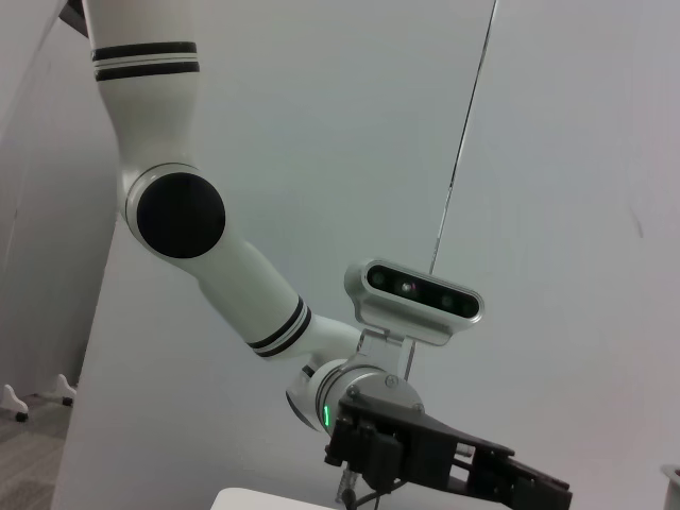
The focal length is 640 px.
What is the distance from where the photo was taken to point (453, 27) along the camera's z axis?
771mm

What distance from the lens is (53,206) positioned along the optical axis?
305.9 centimetres

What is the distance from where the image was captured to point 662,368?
0.78 m

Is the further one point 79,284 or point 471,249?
point 79,284

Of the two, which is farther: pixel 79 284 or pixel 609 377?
pixel 79 284

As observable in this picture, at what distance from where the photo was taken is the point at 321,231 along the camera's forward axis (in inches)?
30.69

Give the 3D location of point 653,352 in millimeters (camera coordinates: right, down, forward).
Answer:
(366, 114, 775)

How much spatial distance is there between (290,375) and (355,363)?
307 mm

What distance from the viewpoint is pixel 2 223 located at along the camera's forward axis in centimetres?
285.4

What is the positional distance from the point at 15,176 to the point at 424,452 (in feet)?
9.64

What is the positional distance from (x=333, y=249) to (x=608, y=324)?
34.2cm

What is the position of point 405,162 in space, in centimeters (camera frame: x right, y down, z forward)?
(7.0, -11.4, 77.3)

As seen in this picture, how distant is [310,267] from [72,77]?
8.574 feet

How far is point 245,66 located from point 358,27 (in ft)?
0.47

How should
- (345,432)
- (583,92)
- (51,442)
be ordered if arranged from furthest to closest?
1. (51,442)
2. (583,92)
3. (345,432)

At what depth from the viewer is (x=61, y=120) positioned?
296.6 cm

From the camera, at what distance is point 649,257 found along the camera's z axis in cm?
77.1

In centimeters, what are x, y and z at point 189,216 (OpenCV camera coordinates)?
(-10.6, -2.7, 43.4)

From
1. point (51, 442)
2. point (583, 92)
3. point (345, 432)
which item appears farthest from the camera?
point (51, 442)

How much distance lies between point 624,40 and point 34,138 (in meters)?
2.74

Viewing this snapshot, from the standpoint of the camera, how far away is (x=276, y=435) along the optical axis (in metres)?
0.79

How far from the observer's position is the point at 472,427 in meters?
0.78

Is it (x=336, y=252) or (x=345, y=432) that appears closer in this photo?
(x=345, y=432)
